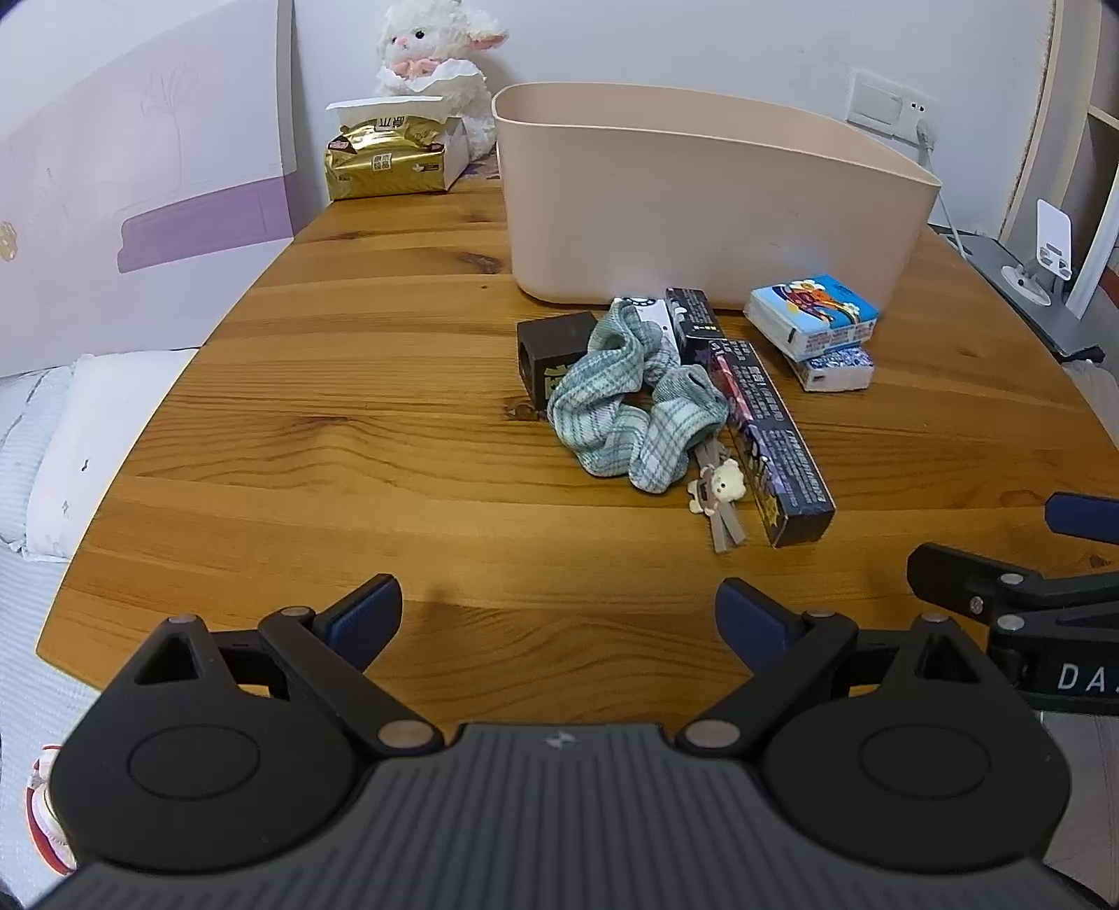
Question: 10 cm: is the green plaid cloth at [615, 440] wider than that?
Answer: no

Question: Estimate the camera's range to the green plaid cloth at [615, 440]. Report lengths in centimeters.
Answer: 21.1 cm

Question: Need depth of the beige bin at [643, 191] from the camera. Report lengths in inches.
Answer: 9.8 in

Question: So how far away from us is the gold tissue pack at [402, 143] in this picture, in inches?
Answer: 17.7 in

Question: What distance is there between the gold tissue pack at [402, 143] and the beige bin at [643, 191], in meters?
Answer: 0.337 m

